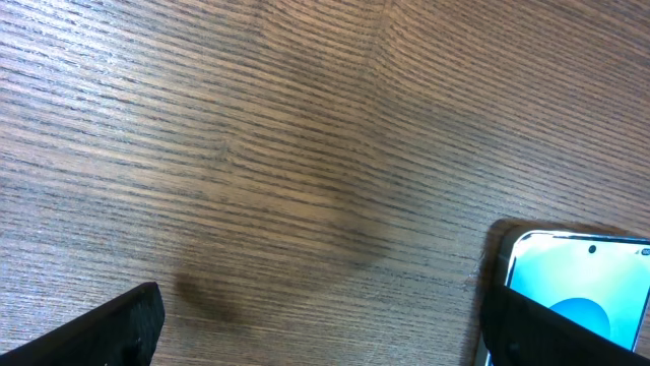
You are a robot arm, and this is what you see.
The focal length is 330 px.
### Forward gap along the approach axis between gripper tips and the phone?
3.0 centimeters

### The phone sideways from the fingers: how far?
Right by 10.0 centimeters

